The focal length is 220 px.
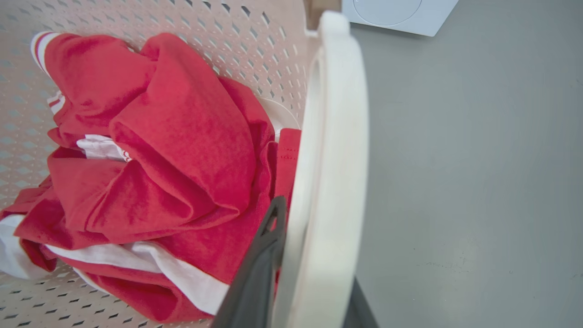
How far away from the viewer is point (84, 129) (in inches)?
6.22
